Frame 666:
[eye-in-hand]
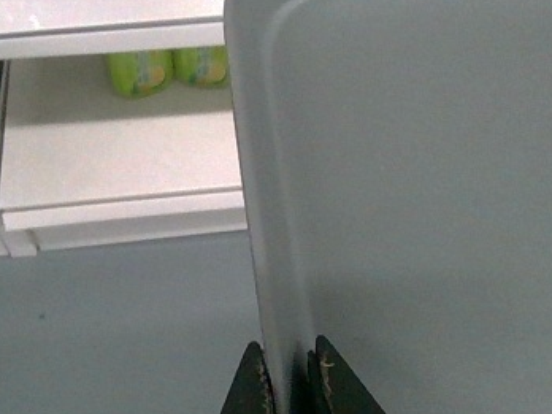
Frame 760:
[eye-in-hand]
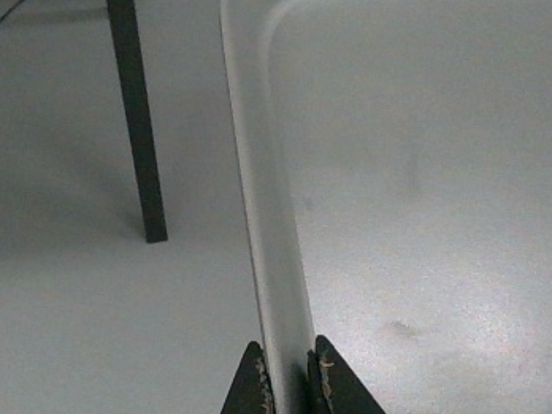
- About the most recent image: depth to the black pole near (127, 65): 85.4 cm
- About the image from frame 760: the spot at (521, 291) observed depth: 11.6 cm
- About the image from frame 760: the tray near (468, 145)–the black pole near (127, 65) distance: 78.2 cm
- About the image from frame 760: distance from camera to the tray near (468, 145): 13.2 cm
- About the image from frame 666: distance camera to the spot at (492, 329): 10.9 cm
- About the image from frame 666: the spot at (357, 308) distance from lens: 11.2 cm
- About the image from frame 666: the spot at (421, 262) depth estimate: 11.4 cm
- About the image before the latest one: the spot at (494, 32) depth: 14.5 cm
